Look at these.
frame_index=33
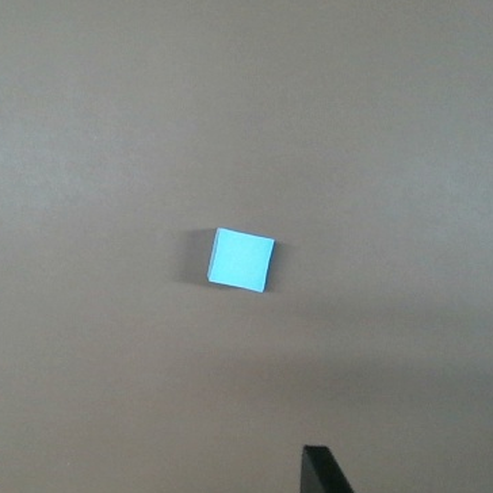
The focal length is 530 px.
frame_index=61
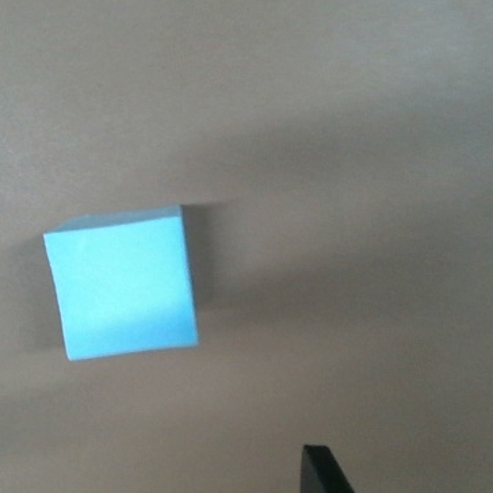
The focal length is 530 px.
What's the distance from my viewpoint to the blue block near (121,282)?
0.237 m
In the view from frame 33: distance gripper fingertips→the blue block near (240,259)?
0.428 m
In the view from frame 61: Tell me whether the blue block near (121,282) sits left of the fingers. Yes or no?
Yes
